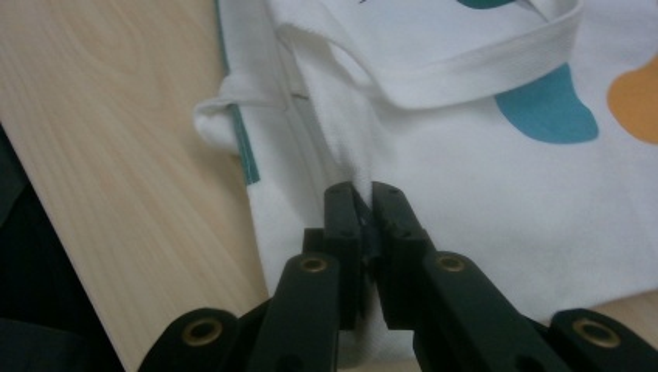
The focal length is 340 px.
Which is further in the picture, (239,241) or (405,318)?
(239,241)

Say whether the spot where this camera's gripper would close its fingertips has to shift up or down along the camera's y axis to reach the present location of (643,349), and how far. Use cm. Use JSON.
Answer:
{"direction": "down", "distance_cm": 1.9}

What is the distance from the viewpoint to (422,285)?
6.8cm

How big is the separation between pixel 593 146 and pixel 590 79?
4.4 cm

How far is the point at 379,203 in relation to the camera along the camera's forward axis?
3.64 inches

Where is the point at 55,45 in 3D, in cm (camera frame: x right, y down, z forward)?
(-15.1, -7.8, 18.5)

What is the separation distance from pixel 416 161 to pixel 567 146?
8.9cm

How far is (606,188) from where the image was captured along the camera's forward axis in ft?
0.578

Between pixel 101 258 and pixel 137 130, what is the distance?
0.064 m

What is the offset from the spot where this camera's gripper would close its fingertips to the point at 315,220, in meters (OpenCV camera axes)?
(-0.014, 0.009, 0.034)

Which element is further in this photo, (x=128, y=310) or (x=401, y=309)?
(x=128, y=310)

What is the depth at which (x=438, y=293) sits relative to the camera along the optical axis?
62 mm

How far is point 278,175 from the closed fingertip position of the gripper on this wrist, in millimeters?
52

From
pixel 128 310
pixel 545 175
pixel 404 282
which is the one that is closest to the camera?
pixel 404 282

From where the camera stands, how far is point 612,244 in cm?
16.6

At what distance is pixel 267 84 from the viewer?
0.168 m

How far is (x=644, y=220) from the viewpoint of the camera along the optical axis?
0.565 feet

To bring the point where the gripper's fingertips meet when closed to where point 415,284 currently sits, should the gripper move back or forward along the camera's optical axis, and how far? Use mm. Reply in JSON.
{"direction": "back", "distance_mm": 38}

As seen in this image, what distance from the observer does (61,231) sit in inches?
5.71

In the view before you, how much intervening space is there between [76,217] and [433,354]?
0.157 m

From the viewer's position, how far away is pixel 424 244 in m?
0.075

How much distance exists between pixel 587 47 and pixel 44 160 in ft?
0.992

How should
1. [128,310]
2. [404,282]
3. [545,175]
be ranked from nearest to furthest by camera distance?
[404,282] < [128,310] < [545,175]

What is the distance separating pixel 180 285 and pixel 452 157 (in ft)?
0.461

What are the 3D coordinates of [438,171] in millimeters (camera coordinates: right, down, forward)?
(55, -7, 168)

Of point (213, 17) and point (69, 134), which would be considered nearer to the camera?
point (69, 134)

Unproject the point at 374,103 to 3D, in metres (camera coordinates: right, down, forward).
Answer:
(0.022, -0.040, 0.164)
